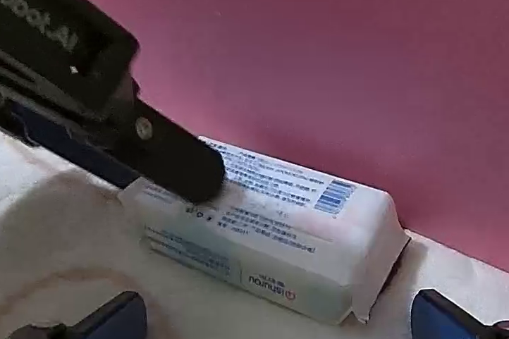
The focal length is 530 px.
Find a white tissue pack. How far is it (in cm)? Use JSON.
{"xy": [277, 236], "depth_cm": 14.9}
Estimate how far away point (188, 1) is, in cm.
17.0
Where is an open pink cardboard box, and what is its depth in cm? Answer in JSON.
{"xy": [460, 116], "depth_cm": 13.9}
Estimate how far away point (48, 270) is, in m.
0.16
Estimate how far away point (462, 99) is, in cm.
13.5
